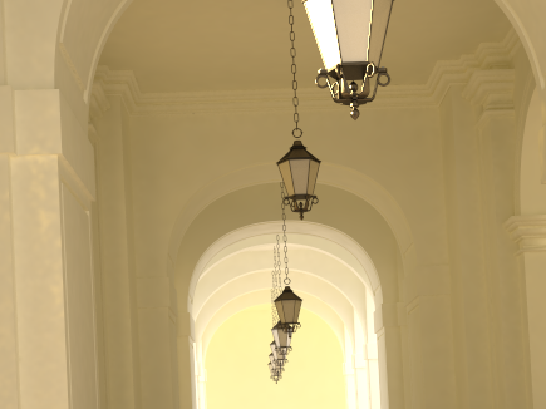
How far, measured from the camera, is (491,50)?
14.6 metres

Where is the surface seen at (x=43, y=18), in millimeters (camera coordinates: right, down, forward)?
(-1490, -1187, 7569)

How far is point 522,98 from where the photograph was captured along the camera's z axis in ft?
44.8

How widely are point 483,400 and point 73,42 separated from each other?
28.0 feet

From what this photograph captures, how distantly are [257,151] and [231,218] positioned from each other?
4.51 m

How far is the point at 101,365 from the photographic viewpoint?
14.0 meters

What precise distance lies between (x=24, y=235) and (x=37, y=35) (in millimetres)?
1313

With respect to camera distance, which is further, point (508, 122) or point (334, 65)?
point (508, 122)

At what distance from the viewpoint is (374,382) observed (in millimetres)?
28888

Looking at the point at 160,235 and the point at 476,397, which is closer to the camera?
the point at 476,397

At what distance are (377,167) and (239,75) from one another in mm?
2378

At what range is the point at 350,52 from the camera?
19.0 ft

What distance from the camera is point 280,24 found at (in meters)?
13.7

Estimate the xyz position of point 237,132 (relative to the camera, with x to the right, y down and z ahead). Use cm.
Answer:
(-50, -101, 1623)

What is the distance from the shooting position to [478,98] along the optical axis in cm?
1484

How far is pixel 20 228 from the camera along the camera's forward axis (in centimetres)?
728

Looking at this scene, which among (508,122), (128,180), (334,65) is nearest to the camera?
(334,65)

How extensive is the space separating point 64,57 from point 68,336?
2000mm

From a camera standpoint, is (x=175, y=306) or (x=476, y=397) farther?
(x=175, y=306)

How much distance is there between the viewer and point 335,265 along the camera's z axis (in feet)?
97.0

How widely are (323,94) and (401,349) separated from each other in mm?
5937

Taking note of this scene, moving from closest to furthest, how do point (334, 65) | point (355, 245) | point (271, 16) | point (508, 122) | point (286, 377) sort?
point (334, 65) < point (271, 16) < point (508, 122) < point (355, 245) < point (286, 377)

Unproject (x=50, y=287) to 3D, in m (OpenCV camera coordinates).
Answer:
(-1.43, 0.55, 7.20)
